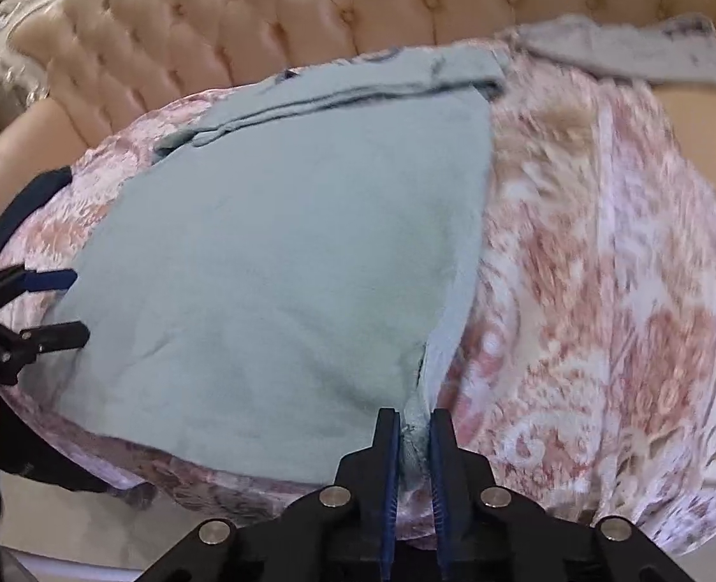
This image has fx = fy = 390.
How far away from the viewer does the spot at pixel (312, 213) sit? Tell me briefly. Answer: The spot at pixel (312, 213) lies at roughly 219 mm from the camera.
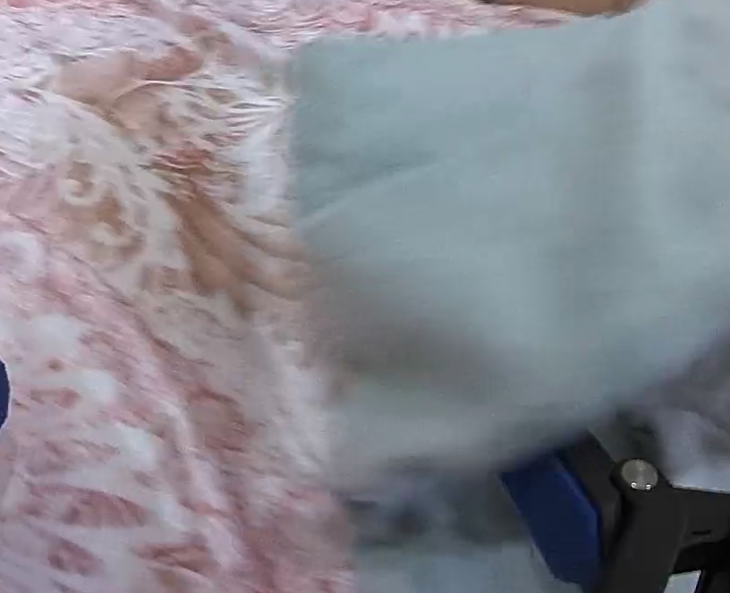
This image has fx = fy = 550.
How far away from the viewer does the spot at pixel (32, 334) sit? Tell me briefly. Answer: The spot at pixel (32, 334) lies at roughly 135 mm from the camera.
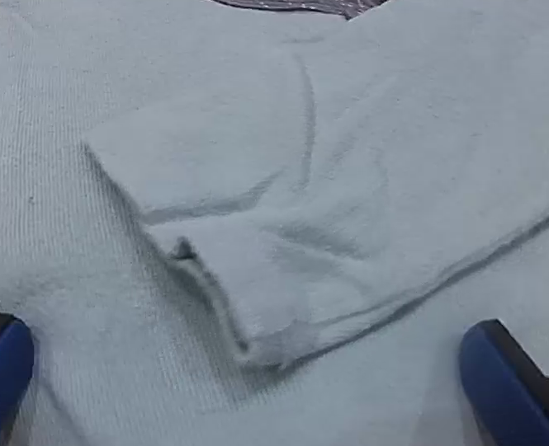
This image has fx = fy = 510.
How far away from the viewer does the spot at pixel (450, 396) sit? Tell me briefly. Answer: The spot at pixel (450, 396) lies at roughly 103 mm from the camera.
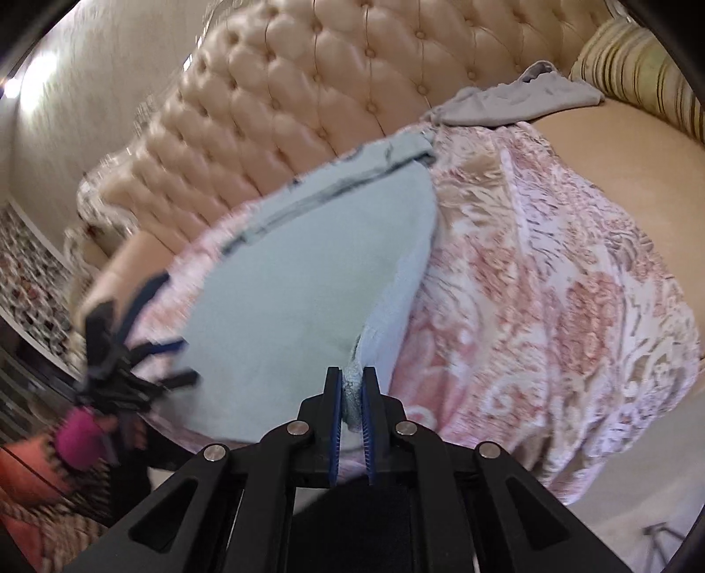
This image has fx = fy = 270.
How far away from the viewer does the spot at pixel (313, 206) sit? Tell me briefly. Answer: The spot at pixel (313, 206) lies at roughly 336 mm from the camera.
